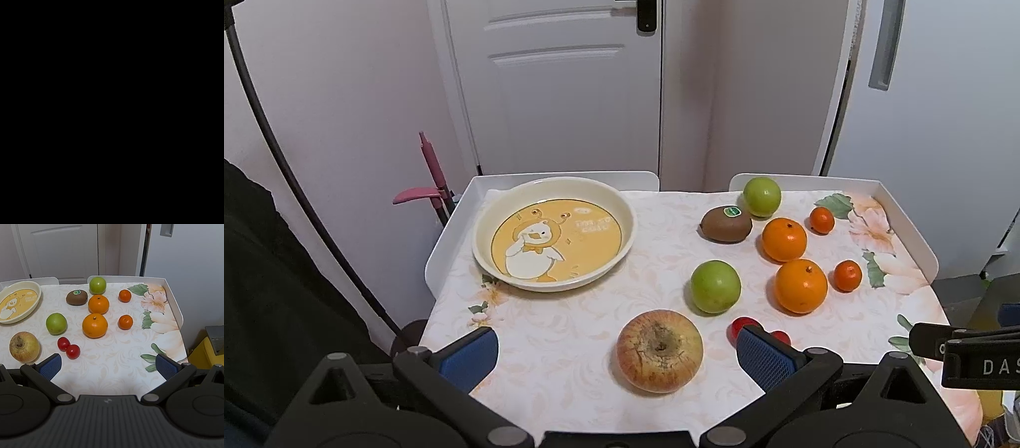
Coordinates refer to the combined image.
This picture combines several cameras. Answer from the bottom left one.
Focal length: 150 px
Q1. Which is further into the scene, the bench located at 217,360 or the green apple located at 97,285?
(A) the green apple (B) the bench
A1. B

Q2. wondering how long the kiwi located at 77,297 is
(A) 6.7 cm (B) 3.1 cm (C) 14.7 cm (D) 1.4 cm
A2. A

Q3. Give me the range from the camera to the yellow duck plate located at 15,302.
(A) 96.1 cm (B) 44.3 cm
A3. B

